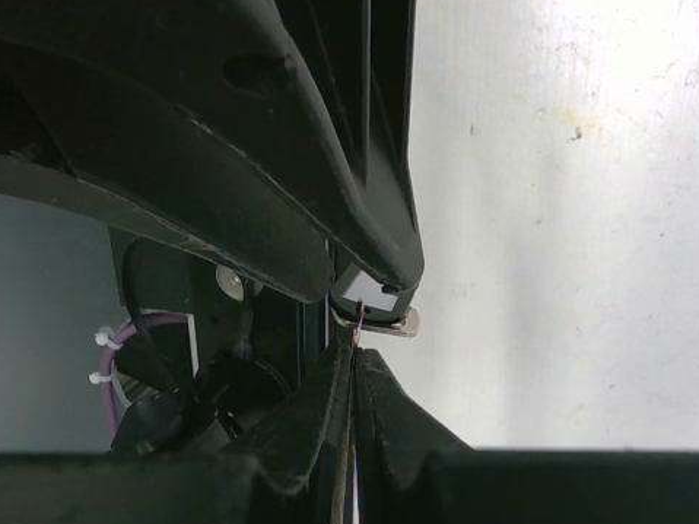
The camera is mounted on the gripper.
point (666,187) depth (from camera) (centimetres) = 27
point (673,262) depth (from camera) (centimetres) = 28
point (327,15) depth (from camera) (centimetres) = 10
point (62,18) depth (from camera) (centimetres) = 5
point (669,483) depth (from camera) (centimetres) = 3
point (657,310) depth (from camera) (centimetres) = 29
